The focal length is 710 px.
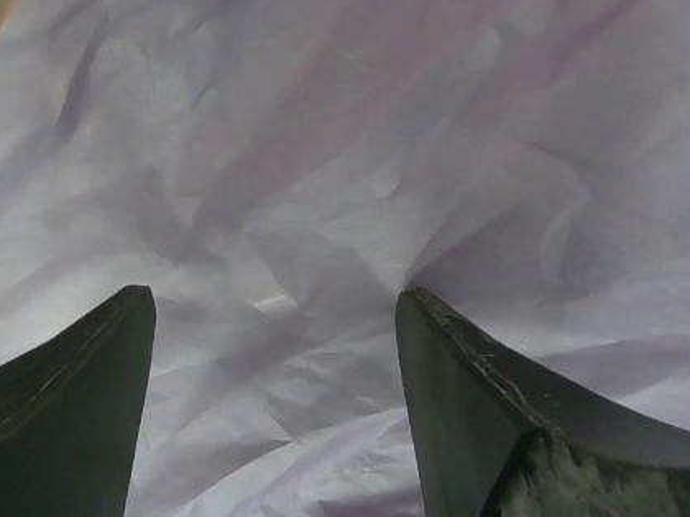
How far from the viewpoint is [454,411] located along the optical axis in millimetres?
106

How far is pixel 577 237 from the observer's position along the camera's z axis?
0.486 ft

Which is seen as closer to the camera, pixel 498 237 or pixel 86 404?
pixel 86 404

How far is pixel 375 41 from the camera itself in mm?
137

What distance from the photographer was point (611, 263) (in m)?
0.15

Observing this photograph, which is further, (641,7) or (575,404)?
(641,7)

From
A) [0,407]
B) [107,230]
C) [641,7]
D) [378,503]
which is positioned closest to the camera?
[0,407]

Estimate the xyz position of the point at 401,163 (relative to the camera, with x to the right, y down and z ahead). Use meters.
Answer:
(0.011, -0.020, 0.146)

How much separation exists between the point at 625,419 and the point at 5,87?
0.13 meters

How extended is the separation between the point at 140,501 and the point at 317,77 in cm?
11.5

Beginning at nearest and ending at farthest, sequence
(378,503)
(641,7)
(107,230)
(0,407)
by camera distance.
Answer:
(0,407) → (641,7) → (107,230) → (378,503)

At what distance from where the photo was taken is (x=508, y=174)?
145 mm

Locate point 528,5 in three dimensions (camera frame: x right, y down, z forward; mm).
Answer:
(34, -47, 133)

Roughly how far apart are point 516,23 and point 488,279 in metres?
0.05

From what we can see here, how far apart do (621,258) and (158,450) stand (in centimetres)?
11.4

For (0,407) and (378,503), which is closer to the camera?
(0,407)

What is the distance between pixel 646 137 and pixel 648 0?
25mm

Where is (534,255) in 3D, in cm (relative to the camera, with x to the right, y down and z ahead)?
(3.9, -0.1, 15.1)

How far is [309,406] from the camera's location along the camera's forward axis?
0.17 meters

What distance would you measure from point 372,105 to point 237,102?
0.03 m

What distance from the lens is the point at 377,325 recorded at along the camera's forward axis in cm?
15.9

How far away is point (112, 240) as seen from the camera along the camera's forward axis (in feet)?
0.51

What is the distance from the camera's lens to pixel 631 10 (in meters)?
0.13
